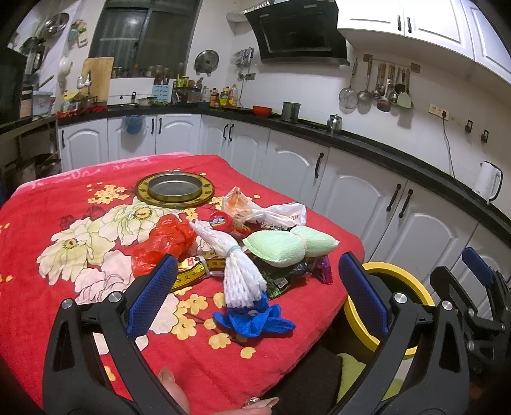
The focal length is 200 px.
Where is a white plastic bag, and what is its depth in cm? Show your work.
Pixel: (265, 212)
Edges: (222, 200), (305, 222)
Size in the image = sqrt((305 - 222)^2 + (222 - 200)^2) = 86 px
Real size ≈ 15.9 cm
Distance from the camera = focal length * real size / size in the image = 200 * 15.9 / 86 = 37.0 cm
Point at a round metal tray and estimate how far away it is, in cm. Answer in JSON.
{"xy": [174, 190], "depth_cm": 45.4}
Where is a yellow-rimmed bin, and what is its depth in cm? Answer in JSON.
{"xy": [402, 281], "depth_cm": 38.3}
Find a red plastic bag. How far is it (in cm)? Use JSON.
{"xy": [162, 242], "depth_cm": 21.2}
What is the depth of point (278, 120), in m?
1.109
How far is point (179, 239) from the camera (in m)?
0.239
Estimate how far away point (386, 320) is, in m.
0.055
